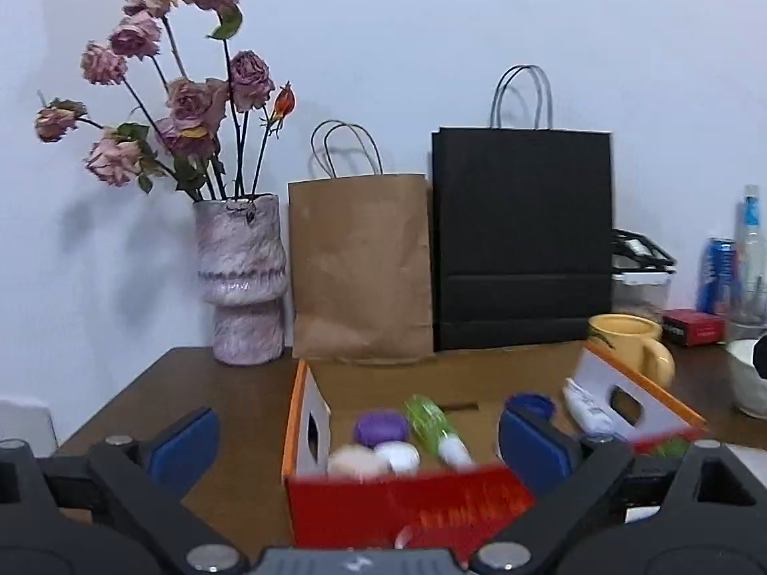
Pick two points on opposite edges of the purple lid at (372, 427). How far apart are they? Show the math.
Actual span ≈ 5.4 cm
Edge pixels: (353, 432), (407, 420)
Span in the image = √((407 - 353)² + (432 - 420)²) = 55 px
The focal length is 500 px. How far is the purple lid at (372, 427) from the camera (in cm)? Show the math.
Depth = focal length · actual span / span in the image = 500 · 5.4 / 55 = 49.1 cm
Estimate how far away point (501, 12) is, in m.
0.68
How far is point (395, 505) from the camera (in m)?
0.31
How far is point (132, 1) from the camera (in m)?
0.49
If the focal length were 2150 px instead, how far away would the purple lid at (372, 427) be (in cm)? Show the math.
Depth = focal length · actual span / span in the image = 2150 · 5.4 / 55 = 211.1 cm
